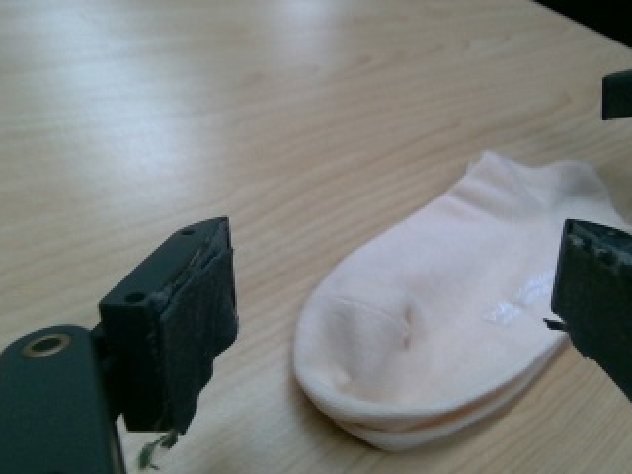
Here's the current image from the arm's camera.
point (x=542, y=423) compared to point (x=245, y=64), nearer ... Point (x=542, y=423)
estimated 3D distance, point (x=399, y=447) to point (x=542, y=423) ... 53mm
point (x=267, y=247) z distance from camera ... 177mm
